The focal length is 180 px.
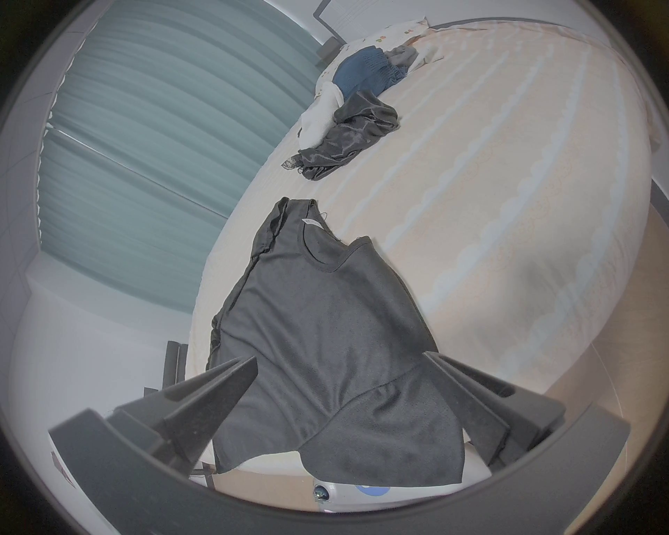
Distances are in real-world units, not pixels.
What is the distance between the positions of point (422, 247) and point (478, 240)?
0.050m

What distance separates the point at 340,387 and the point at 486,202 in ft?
0.706

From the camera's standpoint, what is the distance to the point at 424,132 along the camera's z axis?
19.9cm

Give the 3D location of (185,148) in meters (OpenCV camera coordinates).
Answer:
(-1.189, -0.957, 1.010)

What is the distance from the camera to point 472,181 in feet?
0.450

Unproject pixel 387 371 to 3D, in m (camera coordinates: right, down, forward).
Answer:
(0.044, 0.085, 0.132)

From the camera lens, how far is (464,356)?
0.336 ft

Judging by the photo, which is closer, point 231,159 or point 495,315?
point 495,315

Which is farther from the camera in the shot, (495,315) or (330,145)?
(330,145)

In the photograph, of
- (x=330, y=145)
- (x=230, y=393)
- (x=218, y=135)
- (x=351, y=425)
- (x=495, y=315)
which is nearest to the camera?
(x=230, y=393)

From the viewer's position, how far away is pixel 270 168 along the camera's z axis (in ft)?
2.682

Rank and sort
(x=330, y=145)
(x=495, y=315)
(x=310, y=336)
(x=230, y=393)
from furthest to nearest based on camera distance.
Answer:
(x=330, y=145), (x=310, y=336), (x=495, y=315), (x=230, y=393)

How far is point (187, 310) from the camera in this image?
208.3cm

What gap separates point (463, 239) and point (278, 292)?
0.268 m

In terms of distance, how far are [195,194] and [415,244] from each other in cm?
183.8

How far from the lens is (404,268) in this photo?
0.163 meters

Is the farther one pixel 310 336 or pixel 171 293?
pixel 171 293

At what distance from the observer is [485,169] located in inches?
5.09

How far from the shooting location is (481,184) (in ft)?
0.427

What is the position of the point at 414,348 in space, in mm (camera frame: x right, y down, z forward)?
(62, 62, 125)

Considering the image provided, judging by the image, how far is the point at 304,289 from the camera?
25.1 centimetres

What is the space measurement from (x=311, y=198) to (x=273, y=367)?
1.007 feet

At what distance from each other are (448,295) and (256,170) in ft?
5.598
